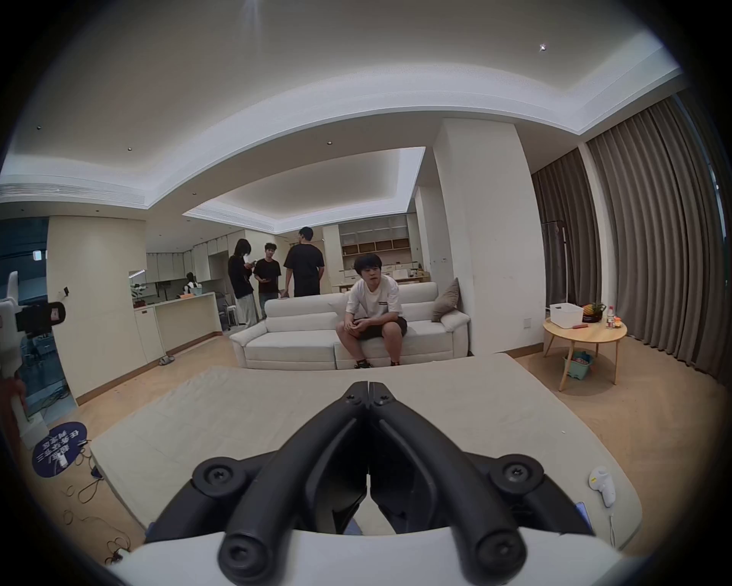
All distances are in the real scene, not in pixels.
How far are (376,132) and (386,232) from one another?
3990mm

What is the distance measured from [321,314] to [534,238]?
8.287 ft

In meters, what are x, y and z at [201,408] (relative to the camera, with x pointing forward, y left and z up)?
(0.772, 0.811, -0.571)

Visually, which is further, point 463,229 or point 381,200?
point 381,200

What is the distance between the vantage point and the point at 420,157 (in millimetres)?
2502

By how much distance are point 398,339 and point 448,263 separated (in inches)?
98.41

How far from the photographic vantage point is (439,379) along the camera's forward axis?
93.7 centimetres

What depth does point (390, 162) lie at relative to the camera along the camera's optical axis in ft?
10.312

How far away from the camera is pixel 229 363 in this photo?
2559mm

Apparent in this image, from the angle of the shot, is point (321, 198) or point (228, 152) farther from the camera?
point (321, 198)

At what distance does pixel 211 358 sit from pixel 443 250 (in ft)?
14.237

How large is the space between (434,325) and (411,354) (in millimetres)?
388

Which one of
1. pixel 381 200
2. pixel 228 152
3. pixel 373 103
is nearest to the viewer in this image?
pixel 373 103

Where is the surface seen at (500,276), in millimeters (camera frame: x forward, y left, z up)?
(1691, -1198, 153)

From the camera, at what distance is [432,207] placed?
3.603 m

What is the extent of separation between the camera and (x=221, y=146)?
168.1 cm

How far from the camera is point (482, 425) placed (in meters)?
0.569

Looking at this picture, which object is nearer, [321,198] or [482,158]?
[482,158]

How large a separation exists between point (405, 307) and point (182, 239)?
213.15 inches

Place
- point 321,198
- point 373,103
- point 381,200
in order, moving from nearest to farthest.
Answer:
1. point 373,103
2. point 321,198
3. point 381,200

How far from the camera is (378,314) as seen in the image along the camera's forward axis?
77.22 inches

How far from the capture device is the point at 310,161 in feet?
7.378

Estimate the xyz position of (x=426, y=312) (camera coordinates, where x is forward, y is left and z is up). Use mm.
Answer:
(2425, -699, -218)
